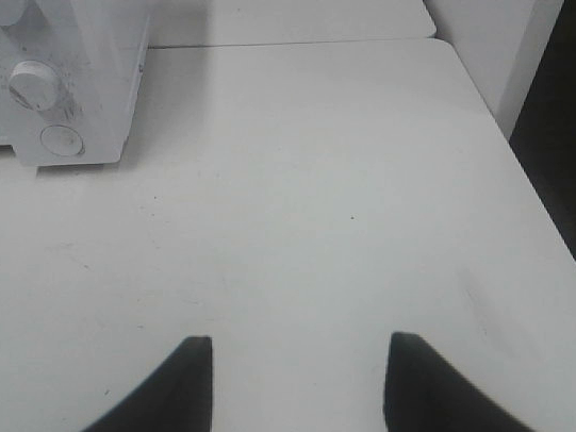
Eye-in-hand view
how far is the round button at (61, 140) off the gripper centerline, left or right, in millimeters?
209 millimeters left
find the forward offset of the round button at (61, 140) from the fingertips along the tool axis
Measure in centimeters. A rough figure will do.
39 centimeters
